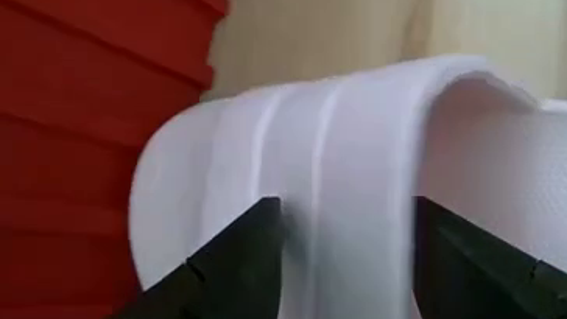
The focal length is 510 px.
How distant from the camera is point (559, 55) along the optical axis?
137mm

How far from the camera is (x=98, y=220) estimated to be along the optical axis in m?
0.177

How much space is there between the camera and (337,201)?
104 mm

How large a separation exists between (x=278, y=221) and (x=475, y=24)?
0.097 meters

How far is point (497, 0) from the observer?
149 millimetres

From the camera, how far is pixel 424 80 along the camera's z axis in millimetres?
100

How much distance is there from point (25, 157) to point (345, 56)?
0.109 meters

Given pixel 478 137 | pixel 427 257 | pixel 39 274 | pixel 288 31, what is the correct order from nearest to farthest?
1. pixel 427 257
2. pixel 478 137
3. pixel 39 274
4. pixel 288 31

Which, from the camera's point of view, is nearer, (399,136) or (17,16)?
(399,136)

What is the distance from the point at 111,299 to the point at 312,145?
11.5 cm

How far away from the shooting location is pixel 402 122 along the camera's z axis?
9.7 centimetres

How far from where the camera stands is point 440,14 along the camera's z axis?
159 mm

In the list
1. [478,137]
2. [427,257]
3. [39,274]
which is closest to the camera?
[427,257]

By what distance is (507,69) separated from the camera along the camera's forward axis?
14.4cm

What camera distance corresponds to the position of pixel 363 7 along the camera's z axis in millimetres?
176

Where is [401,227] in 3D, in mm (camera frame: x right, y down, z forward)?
(22, 13, 95)

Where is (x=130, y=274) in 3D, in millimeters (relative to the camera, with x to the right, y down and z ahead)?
(-57, 43, 192)

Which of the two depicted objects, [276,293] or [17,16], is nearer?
[276,293]

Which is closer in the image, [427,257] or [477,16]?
[427,257]

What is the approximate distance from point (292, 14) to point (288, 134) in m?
0.092

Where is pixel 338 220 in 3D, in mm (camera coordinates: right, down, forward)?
(11, 12, 103)

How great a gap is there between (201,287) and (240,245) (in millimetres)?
15

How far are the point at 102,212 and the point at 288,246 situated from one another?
0.092m
